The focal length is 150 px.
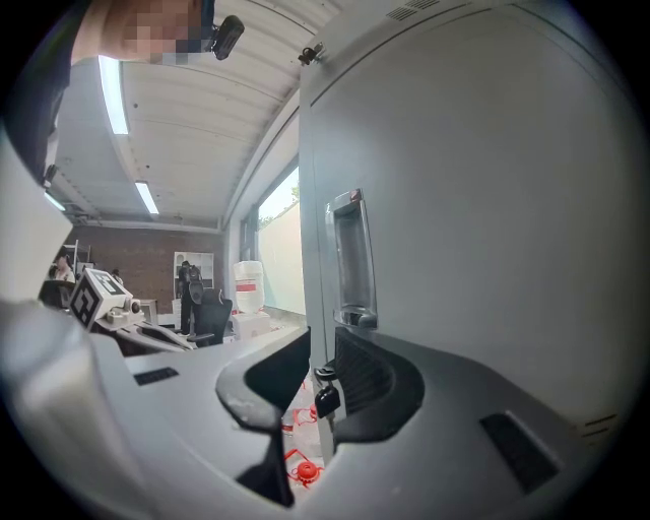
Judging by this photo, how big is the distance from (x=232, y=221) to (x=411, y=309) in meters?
3.92

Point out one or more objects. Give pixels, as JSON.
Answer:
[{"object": "small black key", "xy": [323, 398]}]

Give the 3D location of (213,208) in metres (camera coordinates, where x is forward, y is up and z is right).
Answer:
(2.976, 1.064, -2.545)

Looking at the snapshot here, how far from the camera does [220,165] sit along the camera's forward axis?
182.7 cm

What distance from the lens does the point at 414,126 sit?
0.08 metres

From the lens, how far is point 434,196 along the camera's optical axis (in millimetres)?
73

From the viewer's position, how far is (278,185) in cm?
207.9

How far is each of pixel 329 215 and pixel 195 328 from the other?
1615 millimetres

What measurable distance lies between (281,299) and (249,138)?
210.3 centimetres

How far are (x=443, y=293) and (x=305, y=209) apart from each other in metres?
0.15

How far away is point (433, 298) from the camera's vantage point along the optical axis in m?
0.07

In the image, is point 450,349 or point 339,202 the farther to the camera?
point 339,202

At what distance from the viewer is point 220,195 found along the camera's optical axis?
257.2 cm

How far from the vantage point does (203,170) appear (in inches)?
71.26

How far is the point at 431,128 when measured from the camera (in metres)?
0.07

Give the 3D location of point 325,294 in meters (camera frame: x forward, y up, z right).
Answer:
(0.140, -0.036, 0.000)

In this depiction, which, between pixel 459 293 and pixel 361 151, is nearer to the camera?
pixel 459 293

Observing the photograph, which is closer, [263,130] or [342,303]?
[342,303]
